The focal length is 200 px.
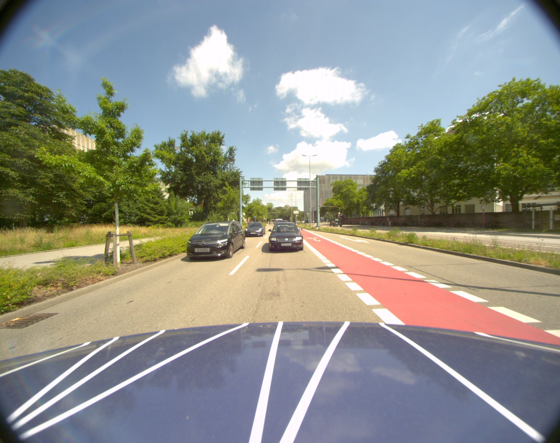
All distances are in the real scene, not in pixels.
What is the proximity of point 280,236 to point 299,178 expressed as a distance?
750 inches

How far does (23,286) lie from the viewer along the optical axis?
11.9 feet

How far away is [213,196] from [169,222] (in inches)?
429

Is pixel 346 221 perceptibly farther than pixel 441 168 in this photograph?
Yes

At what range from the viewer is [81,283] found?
5.26m

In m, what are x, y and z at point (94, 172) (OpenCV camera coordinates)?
(-5.79, -1.57, 6.11)

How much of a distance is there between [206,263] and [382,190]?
38023 mm

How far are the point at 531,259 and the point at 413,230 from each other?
26.3 meters

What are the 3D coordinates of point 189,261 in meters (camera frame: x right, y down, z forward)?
(-3.79, 1.57, 8.16)

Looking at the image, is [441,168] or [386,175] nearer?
[441,168]

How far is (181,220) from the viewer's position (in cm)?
2647

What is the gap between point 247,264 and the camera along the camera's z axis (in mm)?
7824

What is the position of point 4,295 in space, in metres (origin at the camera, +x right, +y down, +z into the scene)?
(-4.44, 1.15, 3.16)

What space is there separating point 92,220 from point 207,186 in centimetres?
1499

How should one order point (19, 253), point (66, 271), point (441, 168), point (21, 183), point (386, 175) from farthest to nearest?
point (386, 175) > point (441, 168) > point (21, 183) > point (19, 253) > point (66, 271)

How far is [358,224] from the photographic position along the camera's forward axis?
2244 inches

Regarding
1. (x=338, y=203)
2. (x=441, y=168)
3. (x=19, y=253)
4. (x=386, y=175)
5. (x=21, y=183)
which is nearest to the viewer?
(x=19, y=253)

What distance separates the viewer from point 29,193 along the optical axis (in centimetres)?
1230

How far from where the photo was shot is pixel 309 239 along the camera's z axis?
16628 mm

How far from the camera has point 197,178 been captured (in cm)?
3116

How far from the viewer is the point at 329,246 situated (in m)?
12.0

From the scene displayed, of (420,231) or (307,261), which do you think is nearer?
(307,261)

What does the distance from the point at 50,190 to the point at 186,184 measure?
2206 centimetres
